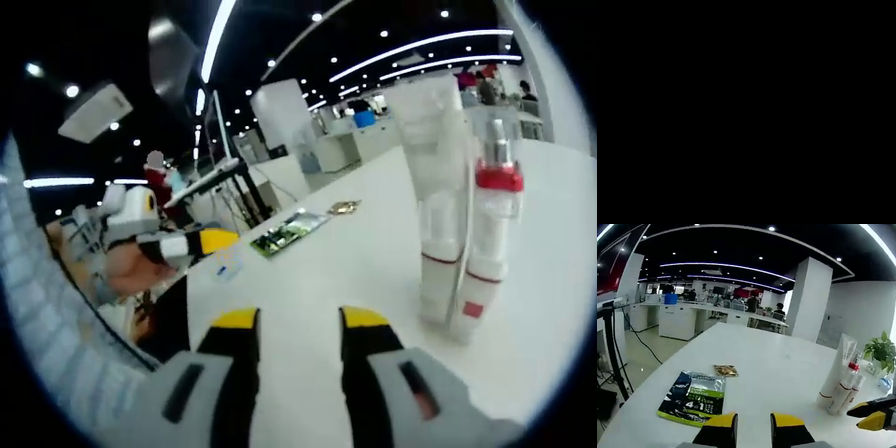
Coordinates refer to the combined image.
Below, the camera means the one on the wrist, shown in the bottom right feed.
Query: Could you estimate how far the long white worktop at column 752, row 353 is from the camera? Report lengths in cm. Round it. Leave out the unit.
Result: 52
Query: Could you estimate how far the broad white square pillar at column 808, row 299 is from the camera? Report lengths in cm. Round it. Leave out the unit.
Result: 254
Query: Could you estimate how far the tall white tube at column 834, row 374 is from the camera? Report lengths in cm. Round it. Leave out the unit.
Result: 23
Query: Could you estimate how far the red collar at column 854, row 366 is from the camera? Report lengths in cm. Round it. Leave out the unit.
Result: 22
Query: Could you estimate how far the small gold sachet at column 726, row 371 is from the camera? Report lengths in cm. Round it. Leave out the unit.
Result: 34
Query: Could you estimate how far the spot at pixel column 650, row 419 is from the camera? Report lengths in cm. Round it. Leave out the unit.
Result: 13
